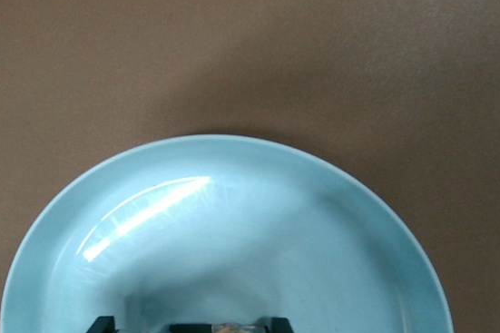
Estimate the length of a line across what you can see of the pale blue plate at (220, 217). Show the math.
Actual size ≈ 16.3 cm
Edges: (19, 249), (438, 281)
Apparent size = √((438 - 19)² + (281 - 249)²) = 420 px
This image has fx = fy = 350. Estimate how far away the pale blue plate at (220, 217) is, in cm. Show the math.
Depth = focal length × actual size / apparent size = 350 × 16.3 / 420 = 13.6 cm
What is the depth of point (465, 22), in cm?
13.2
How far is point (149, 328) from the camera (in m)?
0.16
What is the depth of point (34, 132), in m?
0.15
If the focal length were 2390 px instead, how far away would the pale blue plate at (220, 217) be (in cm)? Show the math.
Depth = focal length × actual size / apparent size = 2390 × 16.3 / 420 = 92.8 cm
